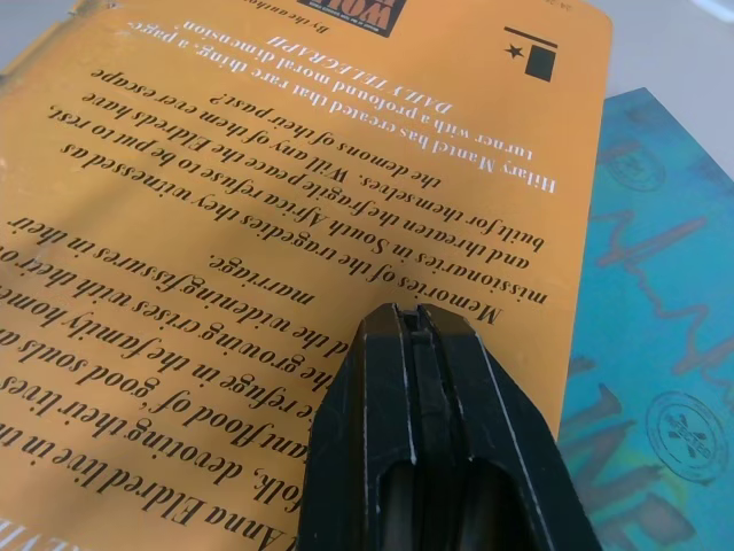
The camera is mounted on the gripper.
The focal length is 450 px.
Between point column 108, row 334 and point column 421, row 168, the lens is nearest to point column 108, row 334.
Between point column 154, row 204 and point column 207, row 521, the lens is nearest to point column 207, row 521.
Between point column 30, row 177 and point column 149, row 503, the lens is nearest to point column 149, row 503.
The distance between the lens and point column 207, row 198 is 4.4 inches.
